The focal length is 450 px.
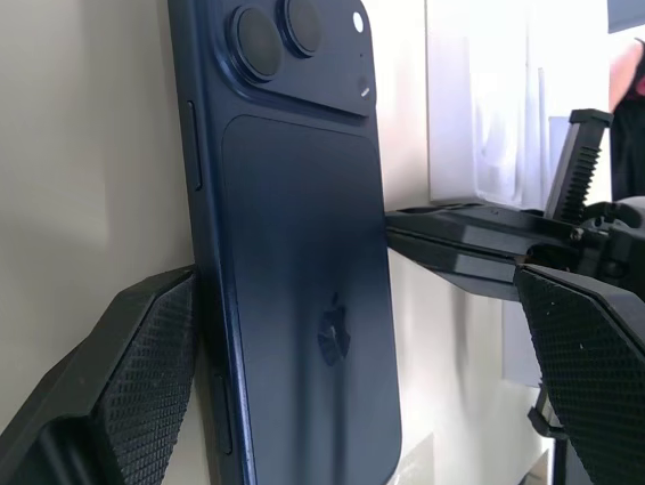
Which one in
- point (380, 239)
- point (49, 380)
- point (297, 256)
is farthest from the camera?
point (380, 239)

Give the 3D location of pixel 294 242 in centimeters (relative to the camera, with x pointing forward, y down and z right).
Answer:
(10.6, 0.0, -0.7)

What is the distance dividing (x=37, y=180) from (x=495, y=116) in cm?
21.9

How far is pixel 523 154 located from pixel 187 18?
9.07 inches

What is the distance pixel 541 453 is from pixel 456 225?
0.859 ft

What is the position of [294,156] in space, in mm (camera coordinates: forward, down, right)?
(108, -21, -7)

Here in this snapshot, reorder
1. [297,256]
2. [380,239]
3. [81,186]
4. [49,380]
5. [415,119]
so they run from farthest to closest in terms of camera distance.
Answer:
[415,119]
[380,239]
[297,256]
[81,186]
[49,380]

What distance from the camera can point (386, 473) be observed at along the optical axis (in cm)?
14.5

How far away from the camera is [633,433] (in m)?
0.065

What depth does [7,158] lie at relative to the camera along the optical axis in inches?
2.91

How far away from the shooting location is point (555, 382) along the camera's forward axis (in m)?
0.086

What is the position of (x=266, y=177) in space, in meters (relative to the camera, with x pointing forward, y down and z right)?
(0.099, -0.014, -0.012)

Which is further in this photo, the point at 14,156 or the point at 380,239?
the point at 380,239

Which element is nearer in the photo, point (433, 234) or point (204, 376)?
point (204, 376)

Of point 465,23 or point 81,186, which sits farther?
point 465,23

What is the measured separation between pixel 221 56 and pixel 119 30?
21mm

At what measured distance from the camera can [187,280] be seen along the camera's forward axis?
8.7 centimetres

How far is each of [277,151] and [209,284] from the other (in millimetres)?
34

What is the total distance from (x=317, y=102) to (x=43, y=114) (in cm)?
6.2

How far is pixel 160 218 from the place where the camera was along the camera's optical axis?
9.5 centimetres

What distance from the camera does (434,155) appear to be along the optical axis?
0.638ft

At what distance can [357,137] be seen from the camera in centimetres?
13.1

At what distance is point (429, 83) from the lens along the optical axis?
7.68 inches
